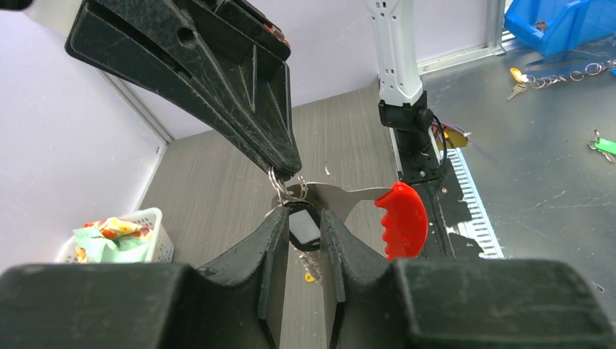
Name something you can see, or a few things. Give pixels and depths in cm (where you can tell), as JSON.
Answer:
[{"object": "black key", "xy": [304, 231], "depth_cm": 17.2}, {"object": "keyring", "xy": [303, 190]}]

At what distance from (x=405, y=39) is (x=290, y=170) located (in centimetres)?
41.2

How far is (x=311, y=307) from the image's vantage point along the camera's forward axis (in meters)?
0.53

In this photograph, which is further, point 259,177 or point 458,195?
point 259,177

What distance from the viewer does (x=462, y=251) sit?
49.9 centimetres

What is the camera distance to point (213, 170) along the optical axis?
2.860 ft

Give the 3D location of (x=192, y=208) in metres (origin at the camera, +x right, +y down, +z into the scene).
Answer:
(-0.295, 0.081, 0.800)

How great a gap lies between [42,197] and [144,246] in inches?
11.03

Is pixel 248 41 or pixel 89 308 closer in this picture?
pixel 89 308

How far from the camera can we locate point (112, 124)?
34.95 inches

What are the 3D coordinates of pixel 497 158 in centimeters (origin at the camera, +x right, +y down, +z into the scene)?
(35.7, -3.3, 58.8)

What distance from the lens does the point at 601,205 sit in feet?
1.55

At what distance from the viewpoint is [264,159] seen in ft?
0.51

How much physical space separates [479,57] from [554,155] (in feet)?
1.19

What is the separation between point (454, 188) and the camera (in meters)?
0.58

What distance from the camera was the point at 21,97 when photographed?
678mm

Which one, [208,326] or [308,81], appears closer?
[208,326]

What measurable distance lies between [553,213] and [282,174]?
0.52m
